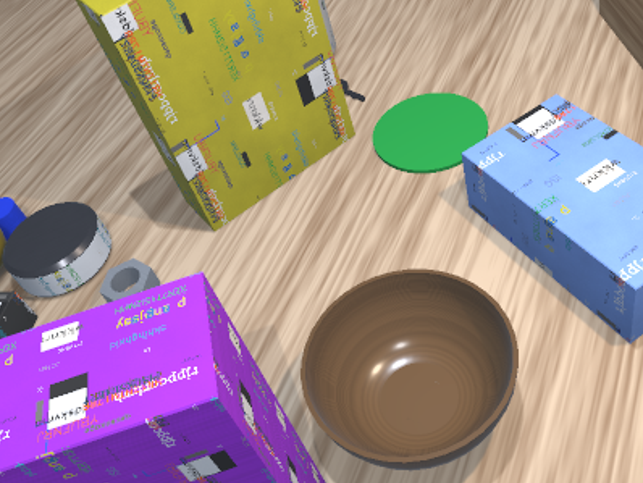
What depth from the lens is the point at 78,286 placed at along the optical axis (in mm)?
627

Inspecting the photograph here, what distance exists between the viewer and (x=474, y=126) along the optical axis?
637 millimetres

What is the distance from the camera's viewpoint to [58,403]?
269 mm

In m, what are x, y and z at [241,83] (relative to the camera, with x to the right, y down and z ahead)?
(-0.063, -0.125, 0.569)

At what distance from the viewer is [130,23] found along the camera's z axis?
49.1 centimetres

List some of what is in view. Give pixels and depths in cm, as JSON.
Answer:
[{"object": "coaster", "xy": [428, 133], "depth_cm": 64.6}, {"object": "nut", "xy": [128, 278], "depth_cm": 61.3}, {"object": "bowl", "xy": [411, 369], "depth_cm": 49.7}, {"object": "can", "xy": [57, 249], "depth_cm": 61.8}]

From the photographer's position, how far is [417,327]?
50.3 cm

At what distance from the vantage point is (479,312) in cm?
47.3

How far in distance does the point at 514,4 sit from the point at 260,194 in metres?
0.349

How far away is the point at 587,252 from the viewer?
45.5cm

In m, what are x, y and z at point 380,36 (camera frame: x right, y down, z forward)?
(0.063, -0.221, 0.770)

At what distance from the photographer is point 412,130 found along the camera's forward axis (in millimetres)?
654
